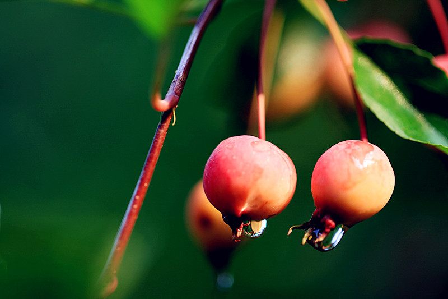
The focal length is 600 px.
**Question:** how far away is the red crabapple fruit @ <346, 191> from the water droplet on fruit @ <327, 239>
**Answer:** 7 millimetres

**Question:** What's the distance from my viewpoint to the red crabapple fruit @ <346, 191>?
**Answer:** 74 millimetres

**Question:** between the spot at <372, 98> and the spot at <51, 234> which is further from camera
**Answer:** the spot at <372, 98>

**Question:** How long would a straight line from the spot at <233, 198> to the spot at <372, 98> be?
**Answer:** 28 millimetres

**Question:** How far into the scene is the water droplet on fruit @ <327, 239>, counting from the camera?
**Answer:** 77 millimetres

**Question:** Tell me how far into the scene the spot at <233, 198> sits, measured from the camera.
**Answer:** 75 millimetres

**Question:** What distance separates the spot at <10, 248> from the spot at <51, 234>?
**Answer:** 5 millimetres

